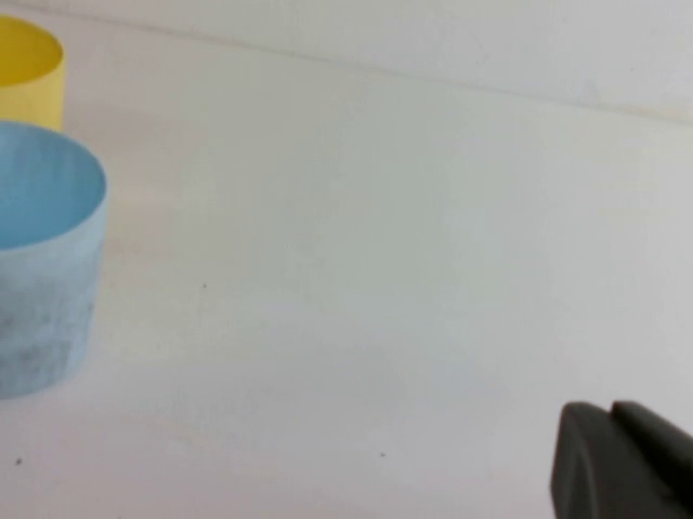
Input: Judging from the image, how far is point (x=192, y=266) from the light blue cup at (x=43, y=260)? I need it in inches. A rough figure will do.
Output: About 5 inches.
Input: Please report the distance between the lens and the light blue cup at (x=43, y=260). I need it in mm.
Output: Roughly 207 millimetres.
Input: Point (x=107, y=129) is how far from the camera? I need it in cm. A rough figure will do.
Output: 42 centimetres.
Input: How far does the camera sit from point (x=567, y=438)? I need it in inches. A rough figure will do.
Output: Roughly 4 inches.
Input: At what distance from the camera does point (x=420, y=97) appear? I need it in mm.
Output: It's 560 millimetres away.
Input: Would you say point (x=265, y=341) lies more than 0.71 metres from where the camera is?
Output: no
